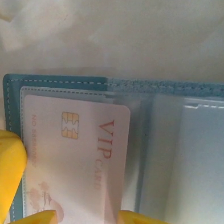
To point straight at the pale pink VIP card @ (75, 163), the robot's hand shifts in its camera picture up.
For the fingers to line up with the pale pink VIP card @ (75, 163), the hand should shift 0.5 cm left.
